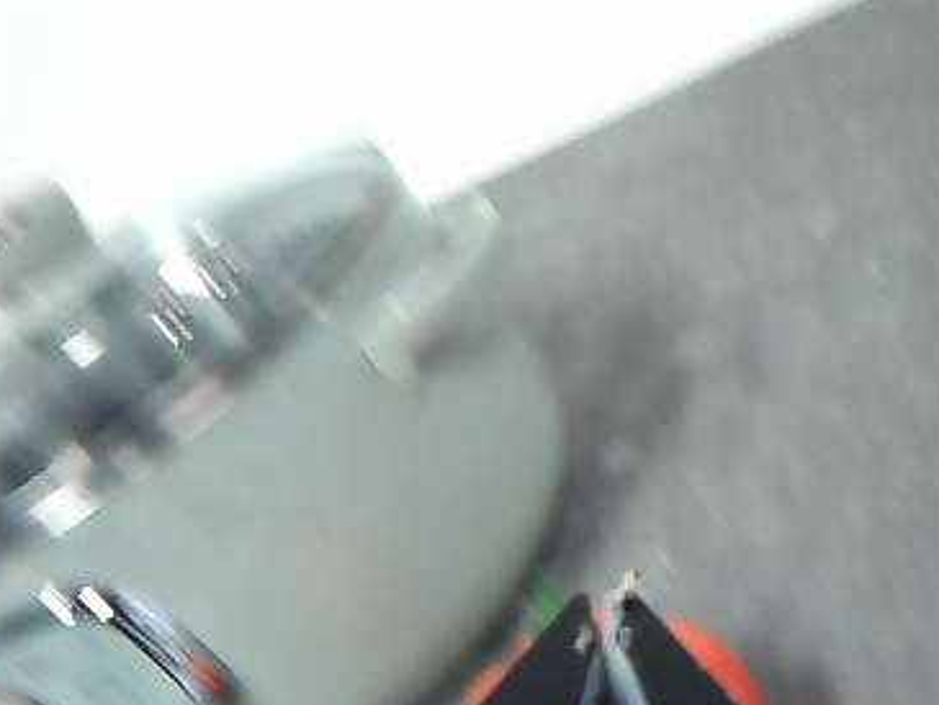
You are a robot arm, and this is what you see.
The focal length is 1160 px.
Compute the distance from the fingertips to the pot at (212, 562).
~226 mm
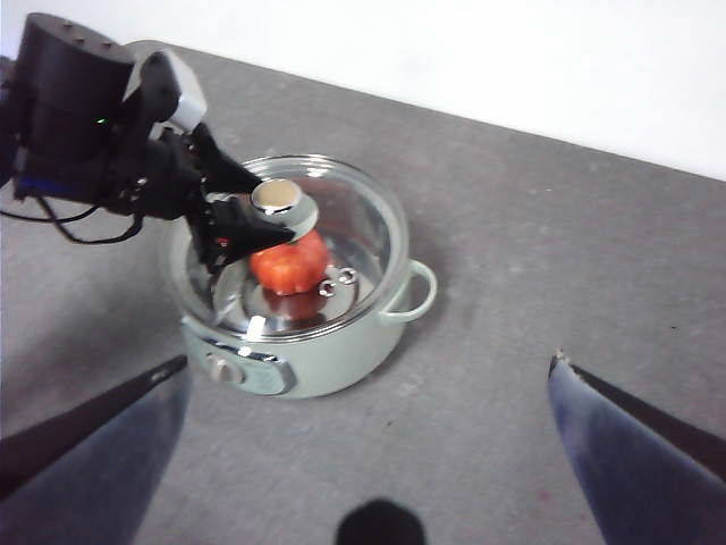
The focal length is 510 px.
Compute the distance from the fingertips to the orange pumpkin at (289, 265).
~410 mm
